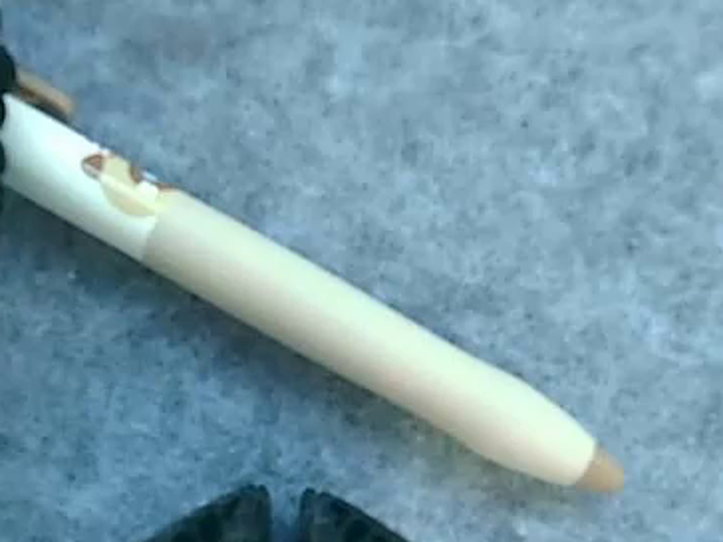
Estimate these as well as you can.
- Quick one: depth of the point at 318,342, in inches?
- Roughly 4.4 inches from the viewpoint.
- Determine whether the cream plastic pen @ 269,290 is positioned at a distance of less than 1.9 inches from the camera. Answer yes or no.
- no
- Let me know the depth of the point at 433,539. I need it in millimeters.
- About 119 millimeters from the camera.
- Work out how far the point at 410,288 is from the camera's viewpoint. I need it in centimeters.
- That's 12.2 centimeters.
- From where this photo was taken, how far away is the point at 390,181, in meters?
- 0.123 meters.
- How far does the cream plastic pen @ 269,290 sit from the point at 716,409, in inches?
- Approximately 2.4 inches.
